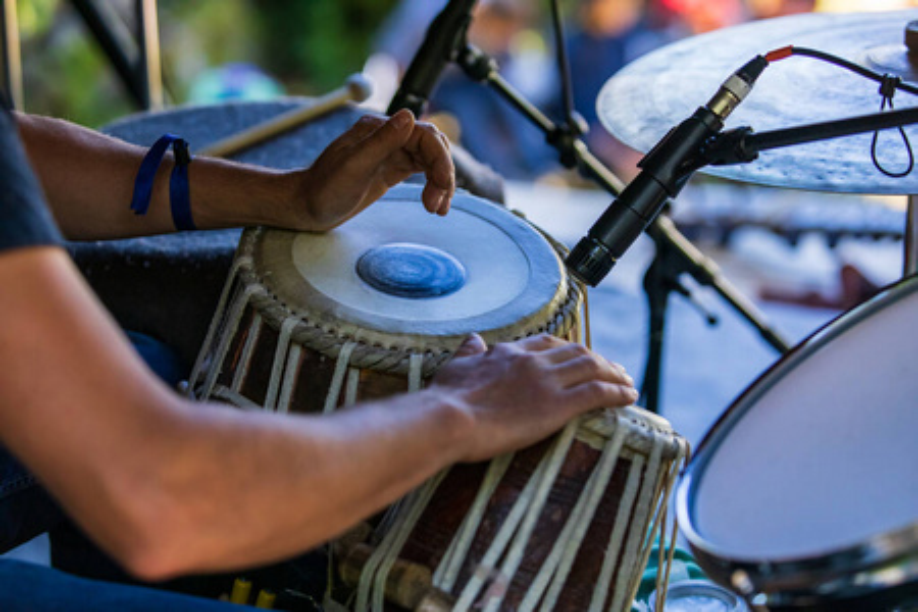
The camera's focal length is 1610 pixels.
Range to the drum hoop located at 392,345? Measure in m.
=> 0.973 m
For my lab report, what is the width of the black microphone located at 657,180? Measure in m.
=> 0.030 m
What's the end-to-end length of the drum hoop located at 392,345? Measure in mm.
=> 196 mm
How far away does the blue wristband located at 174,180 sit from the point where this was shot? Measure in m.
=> 1.093 m
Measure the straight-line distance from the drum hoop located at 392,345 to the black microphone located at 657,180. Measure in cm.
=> 19.4 cm
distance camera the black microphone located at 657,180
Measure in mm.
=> 999 mm
